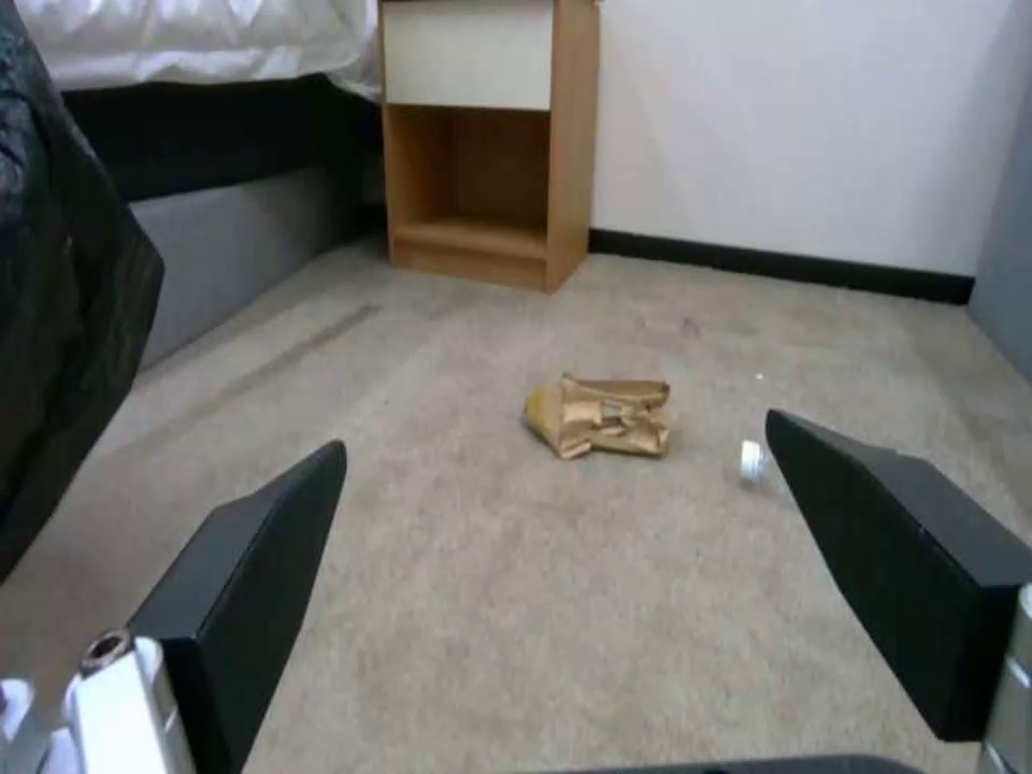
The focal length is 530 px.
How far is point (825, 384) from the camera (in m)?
0.807
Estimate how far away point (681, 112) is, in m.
1.216
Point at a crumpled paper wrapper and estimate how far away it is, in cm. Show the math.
Pixel: (599, 417)
Edge pixels: (525, 416), (667, 416)
Apparent size = 667 - 525 = 142 px
Physical size ≈ 17.5 cm
Distance = focal length · physical size / apparent size = 530 · 17.5 / 142 = 65.3 cm
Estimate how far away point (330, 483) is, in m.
0.119
